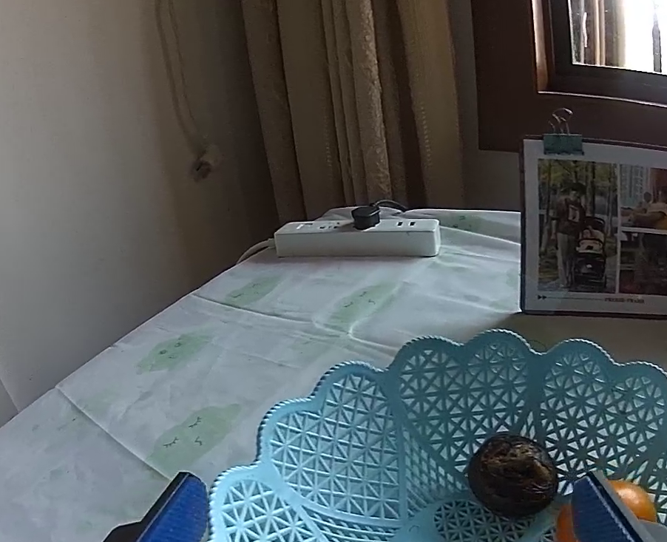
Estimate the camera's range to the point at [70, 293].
62.4cm
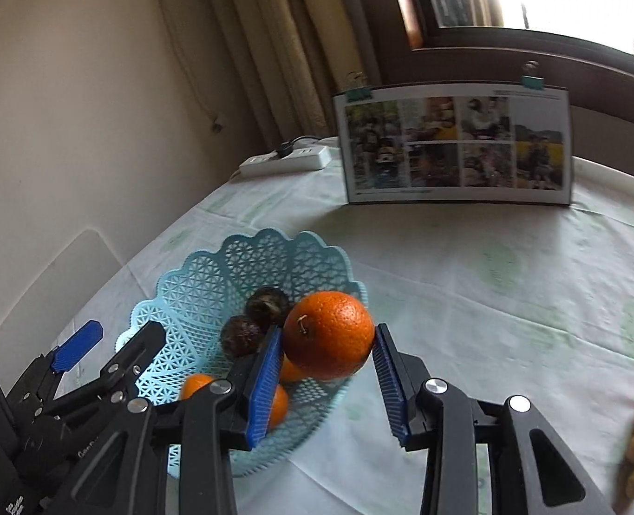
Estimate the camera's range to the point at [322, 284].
23.0cm
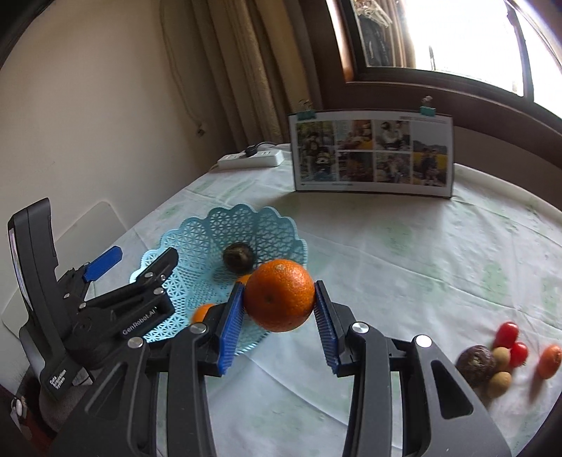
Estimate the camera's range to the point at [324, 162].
35.9cm
